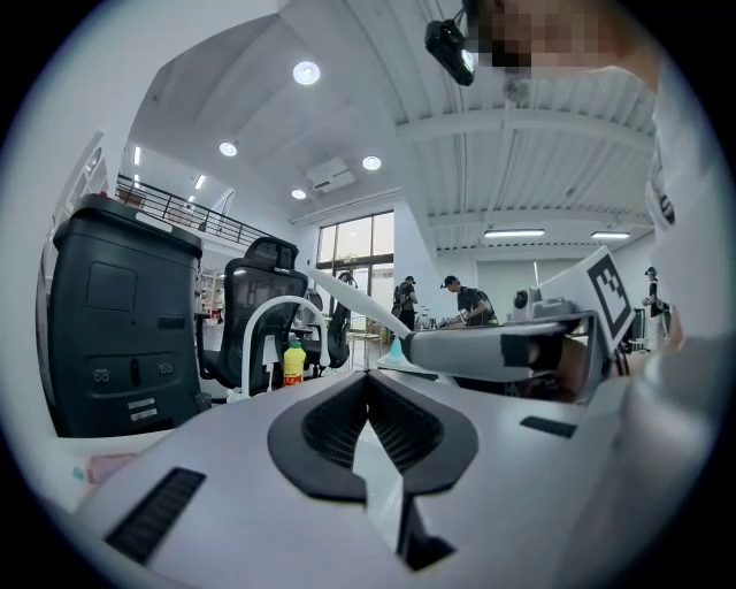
(1) closest to cam between point (268, 223) and point (320, 229)? Reply in plain English.
Solution: Of point (268, 223) and point (320, 229), the one in front from the camera's view is point (268, 223).
(2) Measure the straight-line distance from point (481, 364) to point (268, 223). Reply in plain English.
Solution: A string stretched from point (481, 364) to point (268, 223) would measure 709 centimeters.
(3) Say the depth of point (414, 139). Reply in plain English.
Solution: Point (414, 139) has a depth from the camera of 133 centimeters.
(4) Ranking point (260, 343) and point (481, 364) by distance from the camera, which comes out farther? Reply in plain English.
Solution: Of point (260, 343) and point (481, 364), the more distant from the viewpoint is point (260, 343).
(5) Which is nearer to us in this shot, point (350, 139) or point (225, 321)? Reply in plain English.
Solution: Between point (350, 139) and point (225, 321), the one that comes first in depth is point (225, 321).
(6) In three-dimensional space, how far apart are point (260, 343) and point (350, 139)? Reply in plain English.
Solution: Measured point to point, point (260, 343) and point (350, 139) are 472 centimeters apart.
(7) Compute the norm of the vector from point (225, 321) to point (414, 139). Reply in plain English.
Solution: From point (225, 321) to point (414, 139) it is 206 centimeters.
